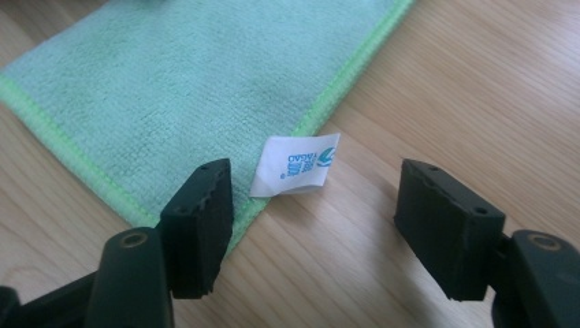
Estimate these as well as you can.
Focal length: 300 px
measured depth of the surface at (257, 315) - 10 centimeters
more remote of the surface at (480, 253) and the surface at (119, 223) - the surface at (119, 223)
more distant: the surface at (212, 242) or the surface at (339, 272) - the surface at (339, 272)
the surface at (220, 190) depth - 8 centimeters
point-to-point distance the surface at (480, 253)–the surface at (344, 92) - 8 centimeters
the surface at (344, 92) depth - 13 centimeters
